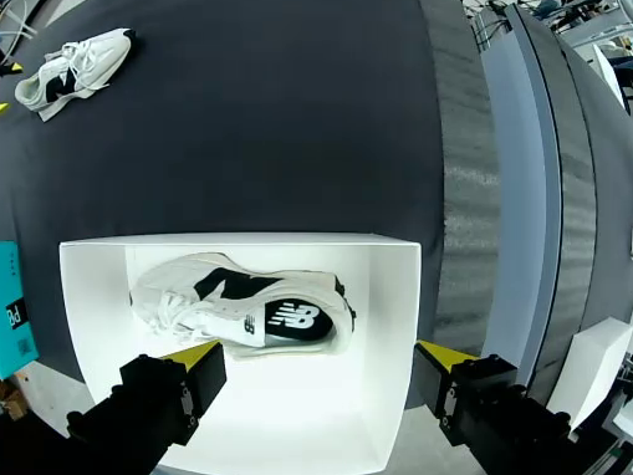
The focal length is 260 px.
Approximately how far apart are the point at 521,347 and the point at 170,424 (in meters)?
0.764

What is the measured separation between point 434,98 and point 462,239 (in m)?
0.233

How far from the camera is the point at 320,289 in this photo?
0.286 metres

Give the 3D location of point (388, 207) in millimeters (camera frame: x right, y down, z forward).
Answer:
(100, -43, 356)

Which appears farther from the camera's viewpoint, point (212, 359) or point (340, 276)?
point (340, 276)

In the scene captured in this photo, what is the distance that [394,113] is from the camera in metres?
0.349

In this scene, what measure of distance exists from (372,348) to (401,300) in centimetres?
12.4

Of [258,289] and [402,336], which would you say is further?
[258,289]

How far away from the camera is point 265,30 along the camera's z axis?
0.321 m

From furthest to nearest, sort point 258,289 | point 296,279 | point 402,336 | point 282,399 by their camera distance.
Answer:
1. point 282,399
2. point 296,279
3. point 258,289
4. point 402,336

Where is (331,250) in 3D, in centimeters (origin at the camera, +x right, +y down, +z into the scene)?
(2.0, 1.7, 35.2)

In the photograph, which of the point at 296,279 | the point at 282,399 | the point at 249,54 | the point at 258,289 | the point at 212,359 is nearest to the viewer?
the point at 212,359

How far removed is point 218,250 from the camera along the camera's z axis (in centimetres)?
33.7

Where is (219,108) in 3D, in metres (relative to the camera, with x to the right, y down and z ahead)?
(-0.138, -0.185, 0.326)

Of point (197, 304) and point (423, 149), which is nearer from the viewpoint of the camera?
point (197, 304)

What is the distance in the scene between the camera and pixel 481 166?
0.368 m

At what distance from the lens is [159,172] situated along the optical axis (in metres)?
0.323

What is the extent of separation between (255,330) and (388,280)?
0.517 feet

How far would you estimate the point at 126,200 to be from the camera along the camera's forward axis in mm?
320

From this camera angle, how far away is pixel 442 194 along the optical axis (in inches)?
14.28

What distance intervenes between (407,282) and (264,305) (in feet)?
0.471

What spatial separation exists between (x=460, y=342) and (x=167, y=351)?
0.492 m

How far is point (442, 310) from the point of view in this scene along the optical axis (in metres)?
0.378
